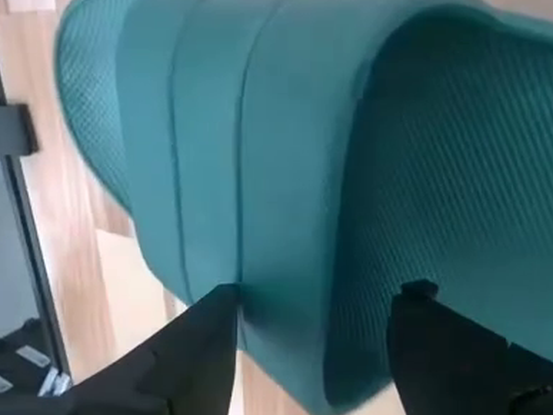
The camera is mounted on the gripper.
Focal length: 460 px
The point at (473, 215) and the point at (272, 46) differ in depth, and the closer of them is the point at (272, 46).
From the lens, the point at (537, 274) is about 0.115 m away.
From the look of it, the point at (119, 255) is 0.229 m from the camera.
The distance between the camera and the point at (166, 385) comes out to 0.059 m.
The distance of the point at (272, 46) from the point at (119, 255) is about 0.171 m.
From the camera's viewpoint, the farther of the point at (56, 364) and the point at (177, 2) is the point at (56, 364).
A string stretched from the point at (177, 2) to the point at (166, 385) would measure 0.084 m.
